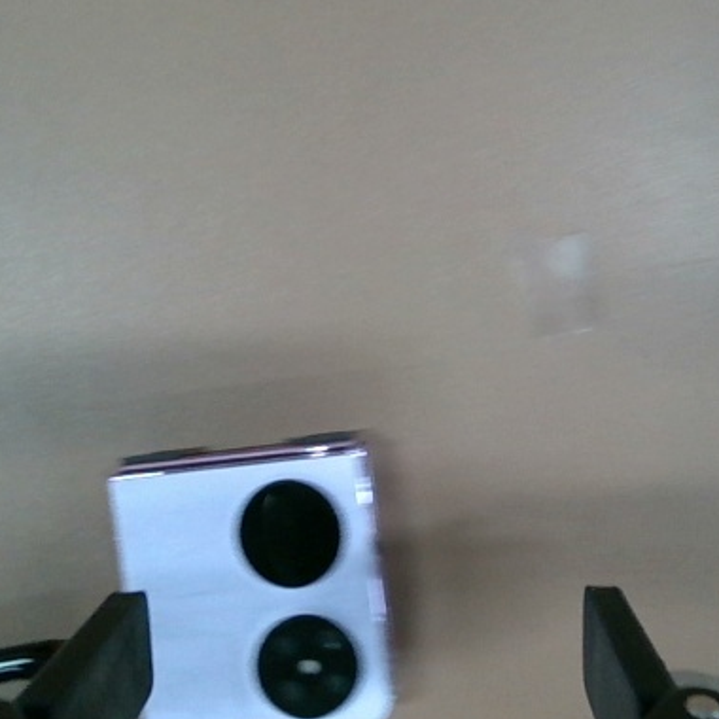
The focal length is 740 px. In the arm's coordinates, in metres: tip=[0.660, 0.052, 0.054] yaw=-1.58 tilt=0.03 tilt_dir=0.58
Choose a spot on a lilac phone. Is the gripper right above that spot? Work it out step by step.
Lilac phone: pixel (250, 593)
Spot straight below the gripper: (387, 516)
Offset right in the picture: about -0.040 m
Offset up in the picture: about -0.018 m
Picture right, in the arm's axes = (cos(yaw), sin(yaw)) = (cos(-1.58), sin(-1.58)) = (-0.009, -1.000)
Picture up, in the arm's axes = (-sin(yaw), cos(yaw)) = (1.000, -0.009)
Move = offset right * picture right + offset up * picture up = -0.040 * (-0.009, -1.000) + (-0.018) * (1.000, -0.009) = (-0.018, 0.040) m
Goal = tip + move = (0.660, 0.052) + (-0.018, 0.040) = (0.642, 0.092) m
Length of the move = sqrt((-0.018)^2 + 0.040^2) = 0.044 m
Lined up (within 0.02 m)? 0.044 >= 0.02, so no
